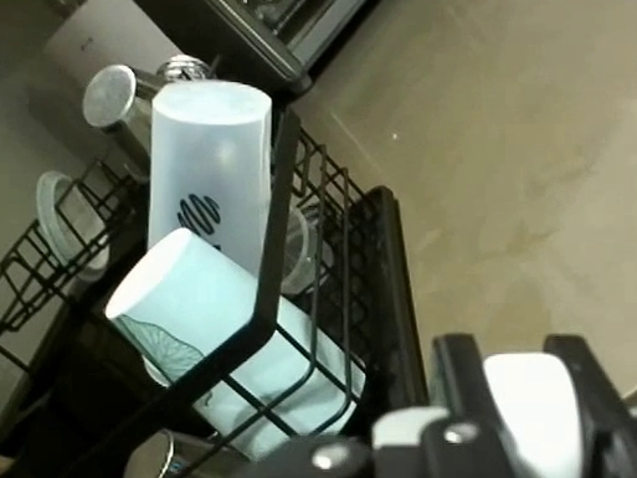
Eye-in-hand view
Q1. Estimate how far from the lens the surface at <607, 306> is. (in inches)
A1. 17.5 in, roughly.

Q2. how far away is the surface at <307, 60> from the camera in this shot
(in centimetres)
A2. I'd say 135.5 cm.

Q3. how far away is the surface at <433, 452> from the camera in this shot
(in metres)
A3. Close to 0.122 m.

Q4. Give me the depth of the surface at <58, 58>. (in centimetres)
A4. Roughly 114.0 cm from the viewpoint.

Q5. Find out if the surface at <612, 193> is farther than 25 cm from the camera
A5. yep

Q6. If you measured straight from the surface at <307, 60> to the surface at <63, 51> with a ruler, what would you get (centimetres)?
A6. Estimated: 37.0 cm.

